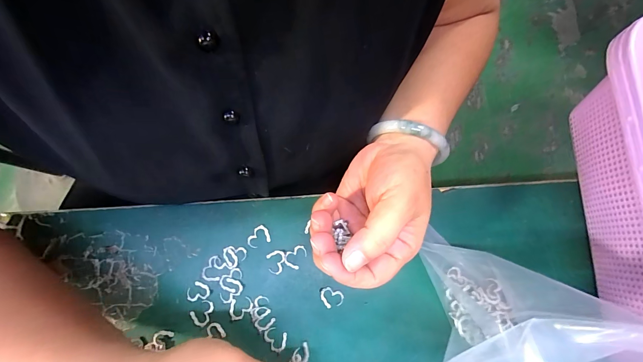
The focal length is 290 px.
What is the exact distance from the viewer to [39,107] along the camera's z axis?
15.9 cm

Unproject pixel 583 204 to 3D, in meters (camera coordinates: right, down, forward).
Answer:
(0.219, 0.020, 0.242)

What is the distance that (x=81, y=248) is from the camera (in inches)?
9.56

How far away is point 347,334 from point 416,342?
54 mm

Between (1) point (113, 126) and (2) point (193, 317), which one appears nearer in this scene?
(1) point (113, 126)

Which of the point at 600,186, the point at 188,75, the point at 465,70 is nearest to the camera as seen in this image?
the point at 188,75

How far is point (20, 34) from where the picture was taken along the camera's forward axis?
5.28 inches

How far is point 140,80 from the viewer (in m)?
0.161

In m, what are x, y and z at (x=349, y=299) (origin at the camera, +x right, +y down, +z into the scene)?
(0.022, 0.096, 0.234)

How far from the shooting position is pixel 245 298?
23.4cm

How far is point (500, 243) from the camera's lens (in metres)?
0.239

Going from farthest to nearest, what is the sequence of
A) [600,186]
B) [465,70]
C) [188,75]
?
1. [465,70]
2. [600,186]
3. [188,75]

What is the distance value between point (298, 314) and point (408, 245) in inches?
4.19

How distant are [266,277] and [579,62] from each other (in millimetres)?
1418

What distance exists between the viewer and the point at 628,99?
6.89 inches

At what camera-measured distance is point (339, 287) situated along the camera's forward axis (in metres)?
0.234

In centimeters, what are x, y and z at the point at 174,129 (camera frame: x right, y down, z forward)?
(-9.1, -3.2, 18.0)

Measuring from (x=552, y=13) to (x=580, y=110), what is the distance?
4.134 ft

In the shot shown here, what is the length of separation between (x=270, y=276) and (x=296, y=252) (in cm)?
2.9

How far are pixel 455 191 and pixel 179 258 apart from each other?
0.793 ft

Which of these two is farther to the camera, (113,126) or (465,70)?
(465,70)

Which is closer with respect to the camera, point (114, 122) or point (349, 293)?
point (114, 122)

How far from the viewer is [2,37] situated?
0.447 ft
